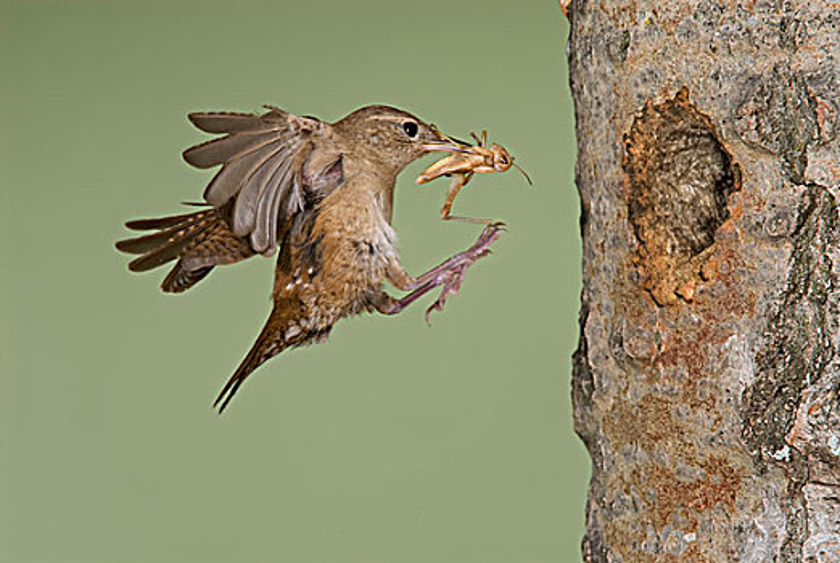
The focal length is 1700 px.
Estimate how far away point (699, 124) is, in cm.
39.1
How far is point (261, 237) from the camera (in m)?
0.418
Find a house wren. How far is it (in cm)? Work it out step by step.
Position in the image: (303, 219)
Opposite edges: (119, 248), (499, 226)
Span in pixels = sqrt((499 - 119)**2 + (248 - 226)**2) = 381 px
True span ~ 9.7 cm
Depth = focal length * true span / span in pixels = 1700 * 9.7 / 381 = 43.3 cm
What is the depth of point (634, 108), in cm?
40.0
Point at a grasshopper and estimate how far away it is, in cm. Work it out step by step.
Position in the image: (467, 169)
Opposite edges: (441, 208), (501, 145)
Span in pixels = sqrt((501 - 441)**2 + (208 - 145)**2) = 87 px
True span ~ 2.2 cm
Depth = focal length * true span / span in pixels = 1700 * 2.2 / 87 = 43.0 cm
